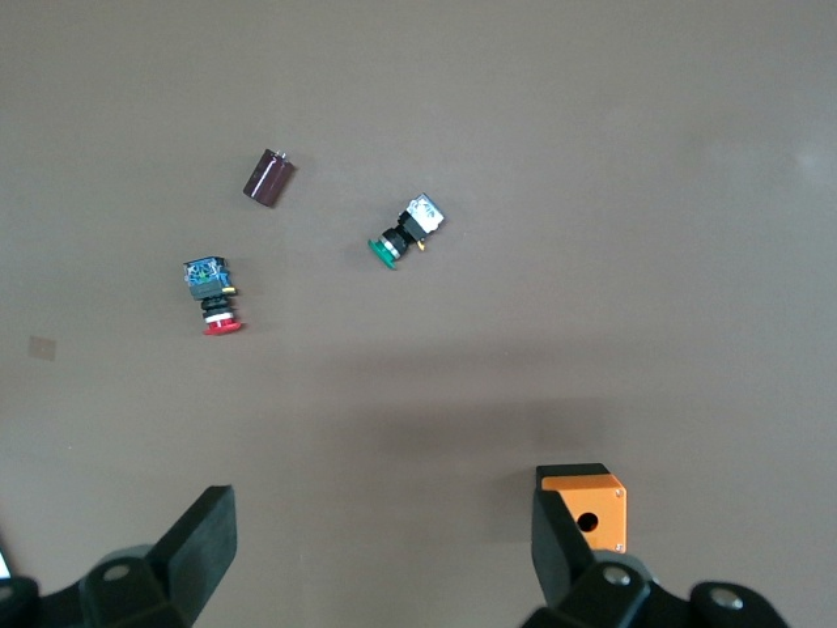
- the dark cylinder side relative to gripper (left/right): left
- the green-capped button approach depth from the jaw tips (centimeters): 36.4
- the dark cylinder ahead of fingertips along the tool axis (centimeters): 36.8
